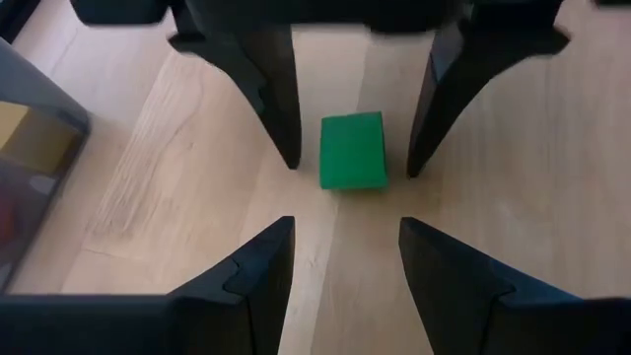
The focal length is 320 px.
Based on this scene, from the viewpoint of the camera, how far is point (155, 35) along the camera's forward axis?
23.8 cm

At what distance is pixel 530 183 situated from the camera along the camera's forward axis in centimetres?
14.5

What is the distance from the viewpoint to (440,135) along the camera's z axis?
13.0 centimetres

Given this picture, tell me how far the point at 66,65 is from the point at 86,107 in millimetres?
54

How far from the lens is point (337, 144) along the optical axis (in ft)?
0.477

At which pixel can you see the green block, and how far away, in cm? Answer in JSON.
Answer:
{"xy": [352, 149], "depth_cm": 14.3}

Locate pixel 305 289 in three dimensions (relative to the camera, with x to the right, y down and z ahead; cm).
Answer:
(-0.6, 5.0, 14.7)

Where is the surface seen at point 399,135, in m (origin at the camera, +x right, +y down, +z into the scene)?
(0.043, -0.024, 0.168)

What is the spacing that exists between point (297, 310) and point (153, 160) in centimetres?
12.5

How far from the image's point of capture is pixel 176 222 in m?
0.174

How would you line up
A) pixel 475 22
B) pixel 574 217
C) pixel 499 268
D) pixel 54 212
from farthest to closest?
pixel 54 212, pixel 574 217, pixel 475 22, pixel 499 268

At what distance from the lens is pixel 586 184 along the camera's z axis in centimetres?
14.0

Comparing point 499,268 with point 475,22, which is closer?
point 499,268

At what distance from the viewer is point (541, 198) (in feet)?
0.465

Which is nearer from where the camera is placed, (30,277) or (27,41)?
(30,277)

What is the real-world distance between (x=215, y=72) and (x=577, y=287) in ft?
0.733

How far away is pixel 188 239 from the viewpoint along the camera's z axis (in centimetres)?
16.8

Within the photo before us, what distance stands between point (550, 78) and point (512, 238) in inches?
3.52
